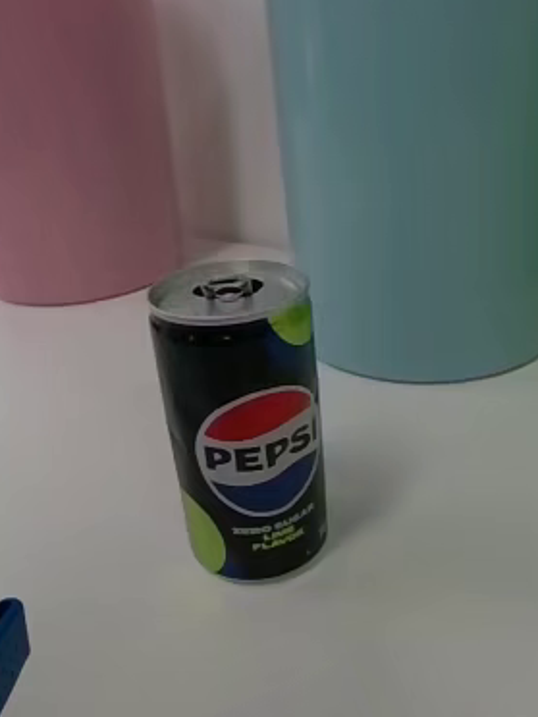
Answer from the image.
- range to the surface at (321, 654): 23cm.
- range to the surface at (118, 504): 32cm.
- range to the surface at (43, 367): 45cm.
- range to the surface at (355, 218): 36cm.
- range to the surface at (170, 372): 24cm.
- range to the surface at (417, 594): 25cm.
